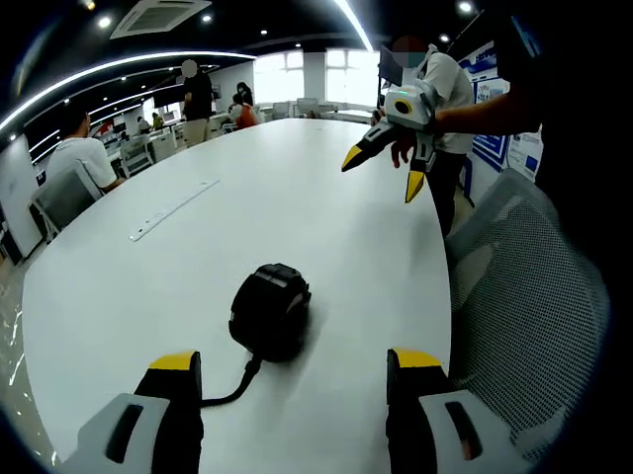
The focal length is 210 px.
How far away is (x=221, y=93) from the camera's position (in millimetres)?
5103

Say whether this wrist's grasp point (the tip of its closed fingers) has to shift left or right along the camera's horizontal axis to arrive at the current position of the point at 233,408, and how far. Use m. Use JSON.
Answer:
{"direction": "left", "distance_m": 0.076}

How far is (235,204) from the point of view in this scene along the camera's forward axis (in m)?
0.43

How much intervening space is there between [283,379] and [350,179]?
47.7 centimetres

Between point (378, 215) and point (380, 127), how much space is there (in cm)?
16.7

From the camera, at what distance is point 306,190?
0.47 metres

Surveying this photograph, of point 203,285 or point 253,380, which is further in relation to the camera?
point 203,285

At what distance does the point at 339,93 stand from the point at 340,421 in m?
6.24

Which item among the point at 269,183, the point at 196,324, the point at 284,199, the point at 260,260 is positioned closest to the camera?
the point at 196,324

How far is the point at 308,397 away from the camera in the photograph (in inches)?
6.53

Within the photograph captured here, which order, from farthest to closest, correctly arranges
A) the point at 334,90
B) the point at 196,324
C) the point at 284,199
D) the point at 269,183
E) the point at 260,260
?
the point at 334,90 > the point at 269,183 > the point at 284,199 > the point at 260,260 > the point at 196,324

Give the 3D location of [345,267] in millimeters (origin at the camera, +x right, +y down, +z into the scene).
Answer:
(53, 26, 290)

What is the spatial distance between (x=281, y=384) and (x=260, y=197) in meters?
0.37

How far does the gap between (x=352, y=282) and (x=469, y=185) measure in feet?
10.83

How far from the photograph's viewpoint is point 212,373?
0.18 meters

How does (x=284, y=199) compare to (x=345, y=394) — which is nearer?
(x=345, y=394)

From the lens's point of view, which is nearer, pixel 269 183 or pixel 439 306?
pixel 439 306

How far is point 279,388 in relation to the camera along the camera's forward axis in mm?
173

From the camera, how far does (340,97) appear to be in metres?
4.56

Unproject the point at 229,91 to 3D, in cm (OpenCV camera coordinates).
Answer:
(-251.8, -510.6, 502.0)

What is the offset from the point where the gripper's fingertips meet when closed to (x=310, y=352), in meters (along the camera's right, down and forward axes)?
(-0.001, 0.051, 0.087)

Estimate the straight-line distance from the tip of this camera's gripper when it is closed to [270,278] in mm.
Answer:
75

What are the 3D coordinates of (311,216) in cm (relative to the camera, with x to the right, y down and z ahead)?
(0.6, -5.9, 38.5)

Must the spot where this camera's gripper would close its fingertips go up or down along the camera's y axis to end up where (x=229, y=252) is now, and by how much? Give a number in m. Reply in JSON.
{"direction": "up", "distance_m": 0.053}

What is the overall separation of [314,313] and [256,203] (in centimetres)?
27.9

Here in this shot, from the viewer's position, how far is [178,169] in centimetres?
68.0

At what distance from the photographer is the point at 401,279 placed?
26.9 centimetres
